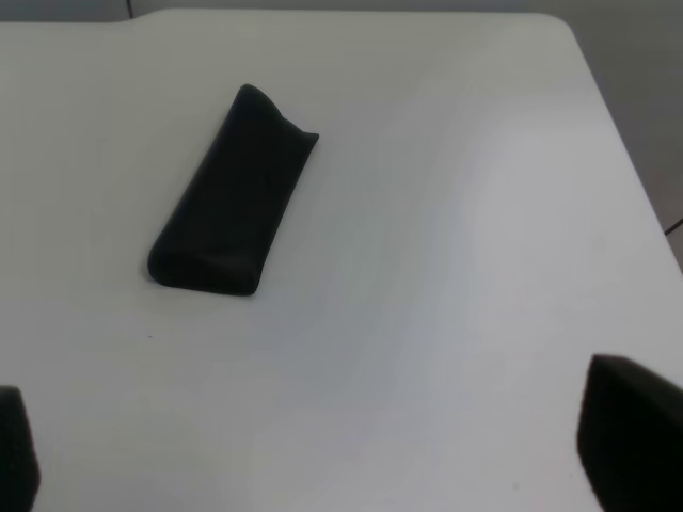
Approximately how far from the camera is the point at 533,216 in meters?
0.47

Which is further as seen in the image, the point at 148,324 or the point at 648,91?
the point at 648,91

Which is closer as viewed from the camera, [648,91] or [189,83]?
[189,83]

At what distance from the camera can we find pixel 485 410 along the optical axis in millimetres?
384

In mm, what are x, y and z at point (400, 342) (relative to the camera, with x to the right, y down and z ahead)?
(33, 46, 409)

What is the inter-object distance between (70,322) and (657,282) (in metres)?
0.38

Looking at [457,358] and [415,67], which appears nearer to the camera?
[457,358]

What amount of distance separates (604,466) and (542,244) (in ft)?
1.18

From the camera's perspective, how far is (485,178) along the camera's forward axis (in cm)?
49.2

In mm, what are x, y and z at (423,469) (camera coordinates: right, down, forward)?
(41, 110, 363)

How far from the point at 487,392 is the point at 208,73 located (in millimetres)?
353

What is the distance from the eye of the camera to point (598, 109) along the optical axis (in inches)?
21.34

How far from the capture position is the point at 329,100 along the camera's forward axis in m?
0.54

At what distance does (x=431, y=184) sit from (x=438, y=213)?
0.03 metres

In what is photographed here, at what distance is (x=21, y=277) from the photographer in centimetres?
43.2

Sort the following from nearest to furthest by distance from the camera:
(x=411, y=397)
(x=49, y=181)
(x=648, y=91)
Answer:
(x=411, y=397)
(x=49, y=181)
(x=648, y=91)

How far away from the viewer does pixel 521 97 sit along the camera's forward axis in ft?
1.80

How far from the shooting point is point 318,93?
544 mm

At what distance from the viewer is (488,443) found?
14.66 inches

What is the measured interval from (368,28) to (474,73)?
0.11m

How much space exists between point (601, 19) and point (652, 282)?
314mm

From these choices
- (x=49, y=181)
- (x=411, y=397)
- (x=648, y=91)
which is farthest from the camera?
(x=648, y=91)

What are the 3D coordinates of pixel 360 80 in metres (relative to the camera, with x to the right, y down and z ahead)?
(0.010, -0.160, 0.555)
